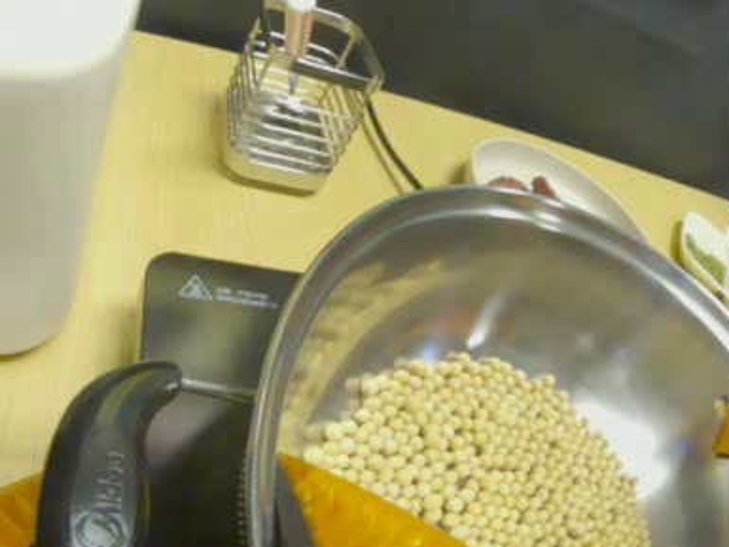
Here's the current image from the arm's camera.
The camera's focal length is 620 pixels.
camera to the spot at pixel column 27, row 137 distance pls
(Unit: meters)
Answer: 0.147
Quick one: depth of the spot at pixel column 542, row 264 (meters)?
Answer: 0.280
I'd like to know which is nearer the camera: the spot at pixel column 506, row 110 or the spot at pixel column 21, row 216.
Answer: spot at pixel column 21, row 216
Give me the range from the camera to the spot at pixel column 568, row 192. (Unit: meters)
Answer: 0.556
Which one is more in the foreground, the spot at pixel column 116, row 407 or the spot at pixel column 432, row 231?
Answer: spot at pixel column 116, row 407
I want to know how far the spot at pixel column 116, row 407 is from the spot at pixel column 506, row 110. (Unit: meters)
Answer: 0.675
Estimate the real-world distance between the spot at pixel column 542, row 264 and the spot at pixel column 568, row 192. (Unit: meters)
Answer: 0.309
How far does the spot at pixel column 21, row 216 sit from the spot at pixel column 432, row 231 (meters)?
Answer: 0.150
